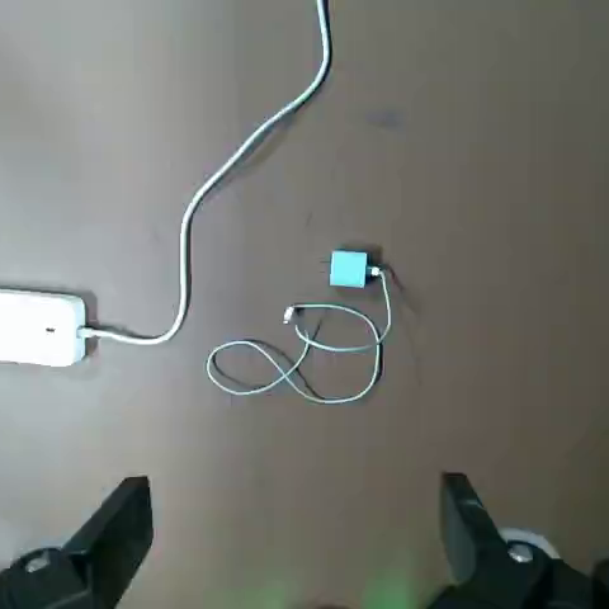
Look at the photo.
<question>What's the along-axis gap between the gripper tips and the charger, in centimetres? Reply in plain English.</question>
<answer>Only counting the approach direction, the charger is forward of the fingertip plane by 44.4 cm.</answer>
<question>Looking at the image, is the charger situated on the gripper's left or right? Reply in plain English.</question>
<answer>Horizontally, the charger is offset from the gripper to the right.</answer>
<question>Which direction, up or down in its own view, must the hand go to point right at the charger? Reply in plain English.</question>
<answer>Going by the hand-eye camera, the hand must shift toward the charger up.</answer>
